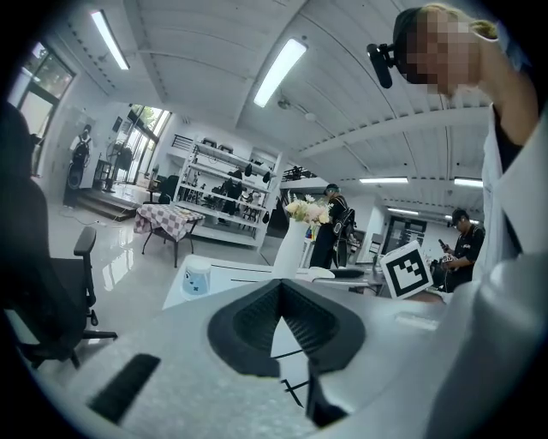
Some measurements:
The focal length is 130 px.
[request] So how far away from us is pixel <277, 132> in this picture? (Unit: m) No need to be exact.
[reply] It's 2.89 meters away.
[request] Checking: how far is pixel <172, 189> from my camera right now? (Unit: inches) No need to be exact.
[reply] It's 90 inches away.
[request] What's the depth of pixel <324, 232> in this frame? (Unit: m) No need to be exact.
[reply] Depth: 1.77 meters.
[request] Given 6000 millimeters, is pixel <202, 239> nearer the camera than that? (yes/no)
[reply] yes
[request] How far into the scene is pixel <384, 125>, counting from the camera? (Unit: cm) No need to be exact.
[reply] Pixel <384, 125> sits about 145 centimeters away.
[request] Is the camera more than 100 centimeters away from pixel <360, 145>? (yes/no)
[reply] yes
